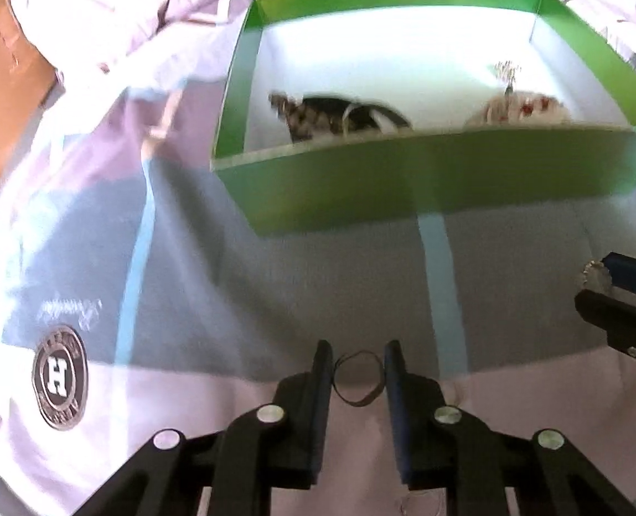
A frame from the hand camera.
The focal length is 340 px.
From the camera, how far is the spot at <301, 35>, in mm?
approx. 264 mm
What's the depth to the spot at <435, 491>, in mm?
approx. 130 mm
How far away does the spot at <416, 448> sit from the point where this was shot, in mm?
approx. 67 mm
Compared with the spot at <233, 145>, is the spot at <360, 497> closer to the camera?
yes
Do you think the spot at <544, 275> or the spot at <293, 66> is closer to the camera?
the spot at <544, 275>
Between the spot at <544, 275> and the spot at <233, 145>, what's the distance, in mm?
approx. 187 mm
